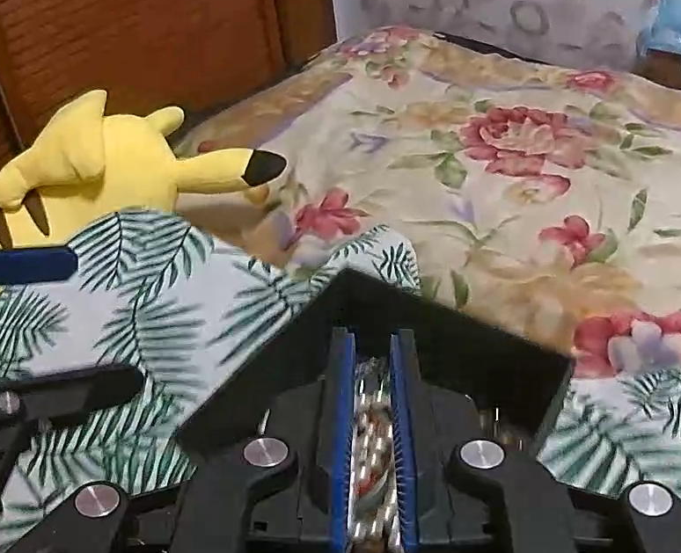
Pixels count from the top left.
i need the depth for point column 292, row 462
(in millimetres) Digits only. 81
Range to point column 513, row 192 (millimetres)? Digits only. 863
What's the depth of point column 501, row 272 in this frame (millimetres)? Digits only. 708
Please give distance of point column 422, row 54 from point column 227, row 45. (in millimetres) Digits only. 490
